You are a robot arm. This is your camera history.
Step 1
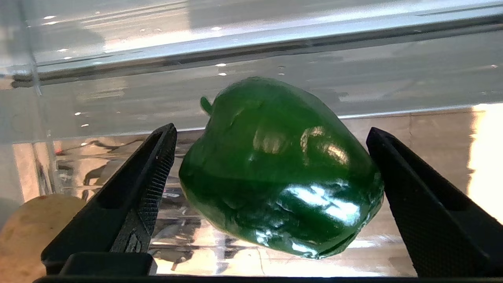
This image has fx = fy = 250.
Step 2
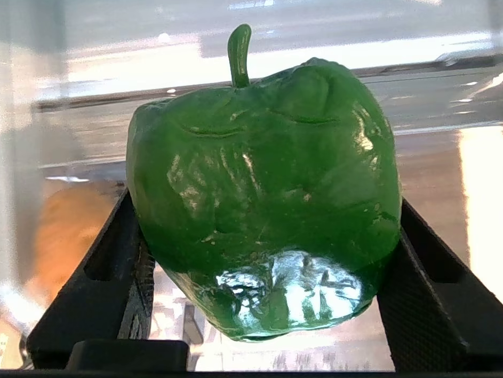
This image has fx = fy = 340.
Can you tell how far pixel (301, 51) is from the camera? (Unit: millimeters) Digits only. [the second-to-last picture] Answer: 219
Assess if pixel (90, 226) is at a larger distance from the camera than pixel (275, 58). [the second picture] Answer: nope
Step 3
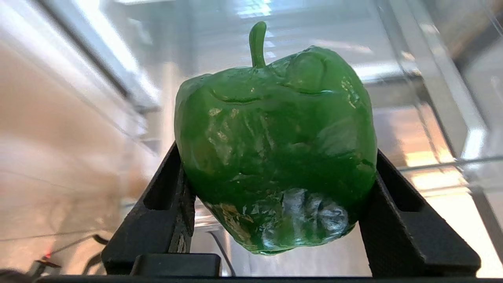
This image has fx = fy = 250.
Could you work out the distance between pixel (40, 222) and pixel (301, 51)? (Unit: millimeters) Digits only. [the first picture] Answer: 227
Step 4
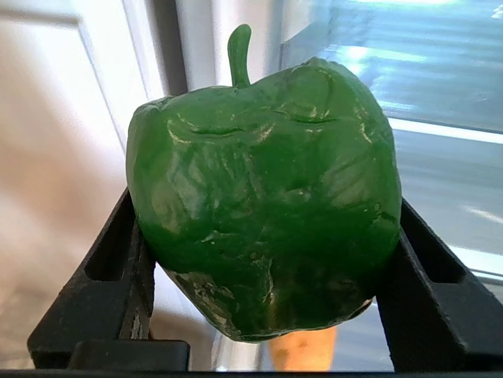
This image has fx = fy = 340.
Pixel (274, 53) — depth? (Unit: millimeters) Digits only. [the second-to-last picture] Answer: 499
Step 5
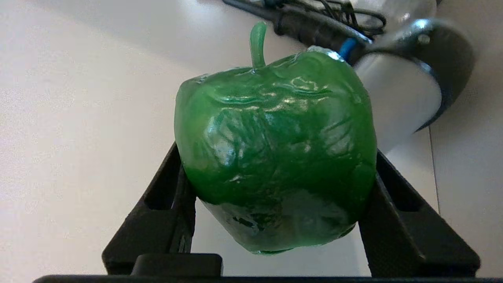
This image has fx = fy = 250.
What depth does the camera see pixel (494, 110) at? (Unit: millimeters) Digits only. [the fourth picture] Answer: 375
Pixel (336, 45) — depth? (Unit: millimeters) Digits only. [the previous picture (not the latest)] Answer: 333
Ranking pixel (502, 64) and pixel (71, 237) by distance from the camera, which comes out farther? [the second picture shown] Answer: pixel (502, 64)
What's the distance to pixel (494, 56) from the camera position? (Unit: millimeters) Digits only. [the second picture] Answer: 341
